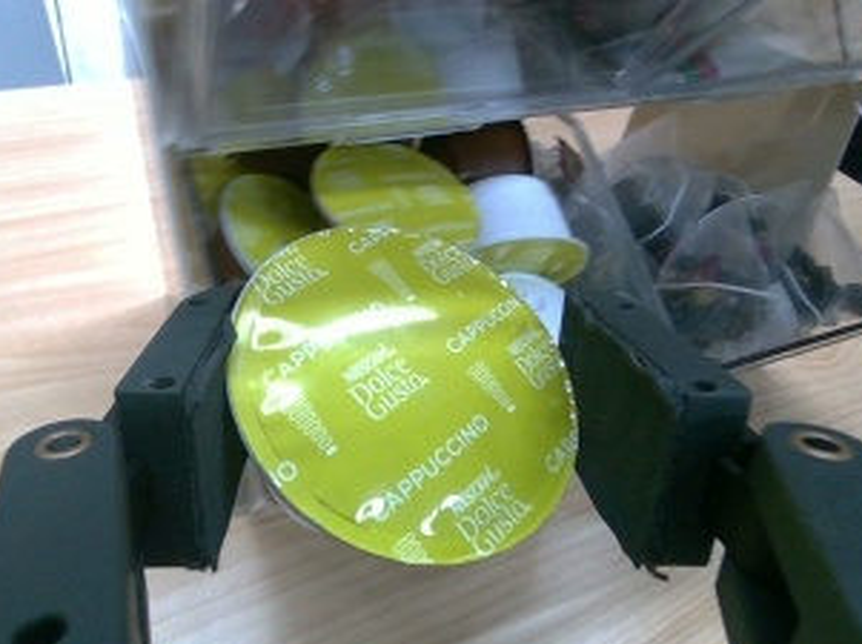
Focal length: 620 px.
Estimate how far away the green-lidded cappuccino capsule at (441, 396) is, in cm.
7.8
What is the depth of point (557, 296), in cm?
20.9
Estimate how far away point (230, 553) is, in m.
0.212
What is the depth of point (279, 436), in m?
0.071
